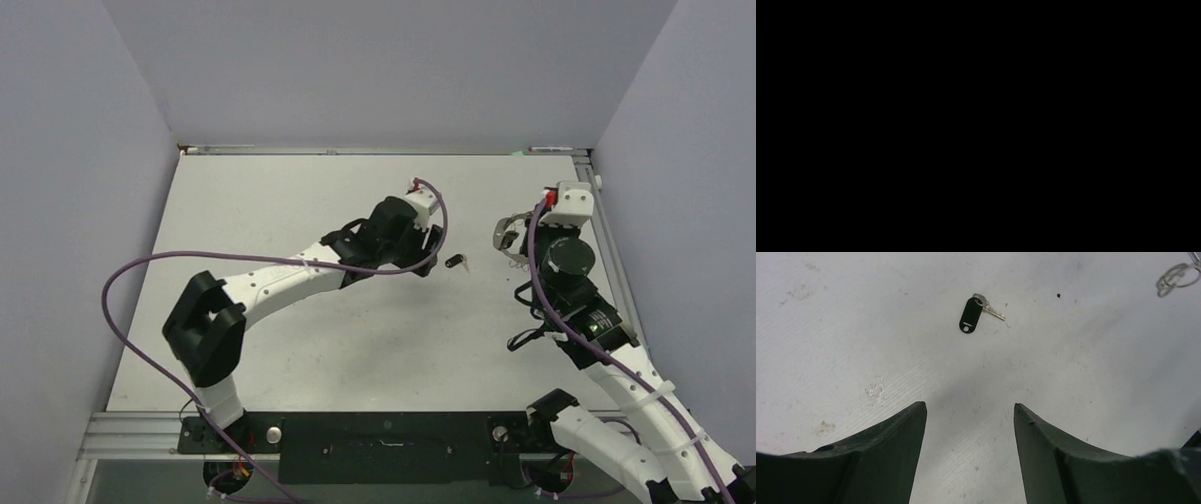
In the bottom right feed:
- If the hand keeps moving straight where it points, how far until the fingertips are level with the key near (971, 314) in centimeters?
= 17.3
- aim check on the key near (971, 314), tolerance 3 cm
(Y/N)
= N
